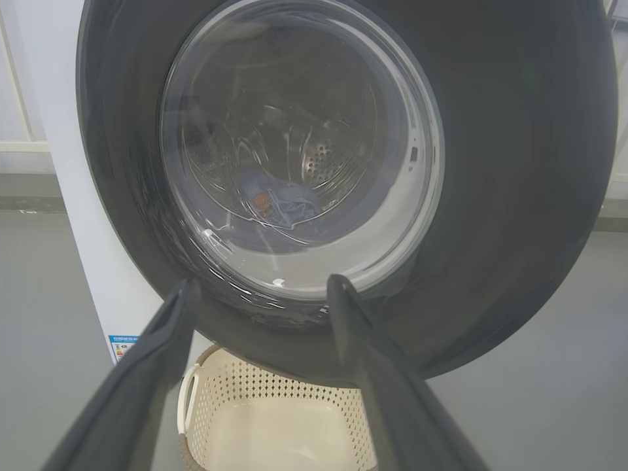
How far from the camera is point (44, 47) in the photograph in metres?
0.29

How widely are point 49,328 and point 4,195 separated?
661 millimetres

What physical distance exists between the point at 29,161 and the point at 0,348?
0.82 metres

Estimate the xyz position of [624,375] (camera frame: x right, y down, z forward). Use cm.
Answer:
(67.4, 30.5, 74.8)

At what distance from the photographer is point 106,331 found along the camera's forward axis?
0.49 metres

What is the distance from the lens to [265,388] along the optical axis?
1.871 feet

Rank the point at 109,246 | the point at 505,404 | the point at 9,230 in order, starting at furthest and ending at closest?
1. the point at 9,230
2. the point at 505,404
3. the point at 109,246

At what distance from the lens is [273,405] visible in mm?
574

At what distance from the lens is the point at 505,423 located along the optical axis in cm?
60.9

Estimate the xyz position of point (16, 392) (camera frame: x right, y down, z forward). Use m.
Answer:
(-0.540, 0.290, 0.505)

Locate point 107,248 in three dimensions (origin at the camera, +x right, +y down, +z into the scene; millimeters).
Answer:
(-291, 19, 416)

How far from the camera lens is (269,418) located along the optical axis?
1.824 feet

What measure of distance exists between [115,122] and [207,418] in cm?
46.1

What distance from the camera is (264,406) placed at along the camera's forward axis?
57.0 centimetres

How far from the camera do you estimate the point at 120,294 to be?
45.8cm

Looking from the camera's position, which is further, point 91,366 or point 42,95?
point 91,366

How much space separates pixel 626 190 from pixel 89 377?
1.99m

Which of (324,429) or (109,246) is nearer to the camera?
(109,246)

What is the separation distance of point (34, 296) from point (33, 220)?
43.2 cm

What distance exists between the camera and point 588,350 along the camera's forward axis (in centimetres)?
80.8

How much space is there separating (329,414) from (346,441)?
0.173ft

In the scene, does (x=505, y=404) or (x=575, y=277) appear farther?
(x=575, y=277)

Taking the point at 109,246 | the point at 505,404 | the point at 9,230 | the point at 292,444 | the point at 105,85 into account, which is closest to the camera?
the point at 105,85
